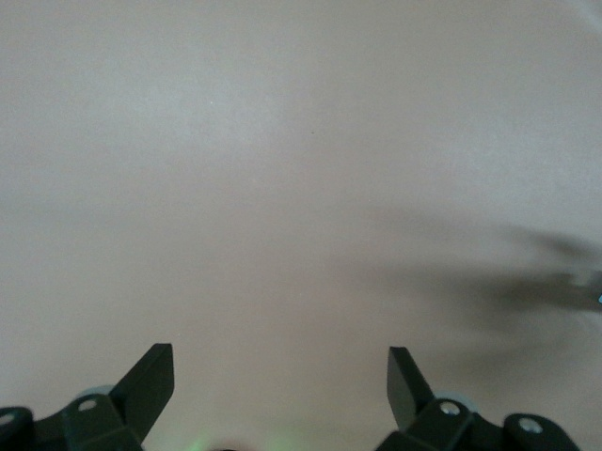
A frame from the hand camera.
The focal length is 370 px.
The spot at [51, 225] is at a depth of 61.5 cm.
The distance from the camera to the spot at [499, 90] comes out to 55.2 cm.
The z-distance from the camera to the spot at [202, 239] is 61.0 cm.
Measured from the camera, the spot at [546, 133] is 55.9 cm away.
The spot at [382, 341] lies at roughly 63.0 cm from the camera.
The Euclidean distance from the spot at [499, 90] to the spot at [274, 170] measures 36.6 cm.
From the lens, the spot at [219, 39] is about 55.4 cm away.
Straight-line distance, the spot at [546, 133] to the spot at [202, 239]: 57.2 cm.
